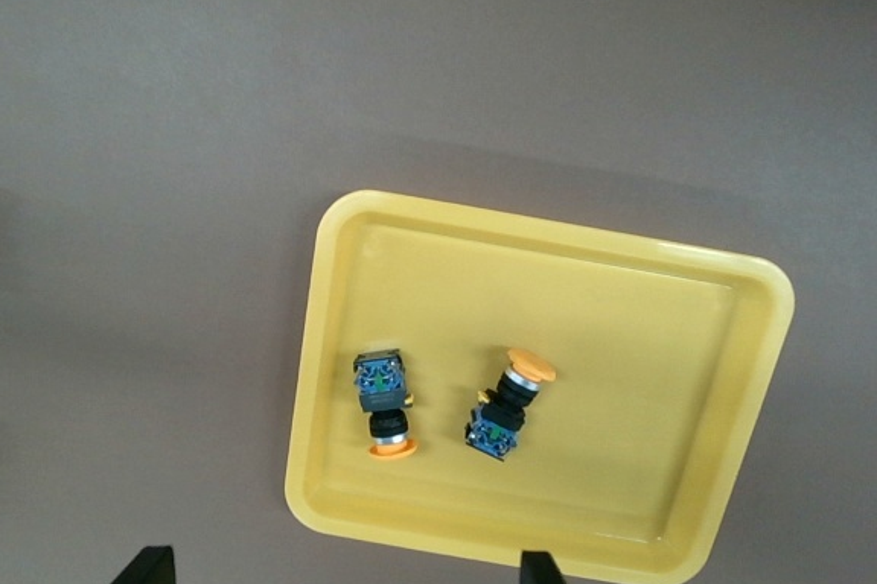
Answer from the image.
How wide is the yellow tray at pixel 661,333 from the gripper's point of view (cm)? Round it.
33 centimeters
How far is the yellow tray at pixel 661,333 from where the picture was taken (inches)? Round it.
17 inches
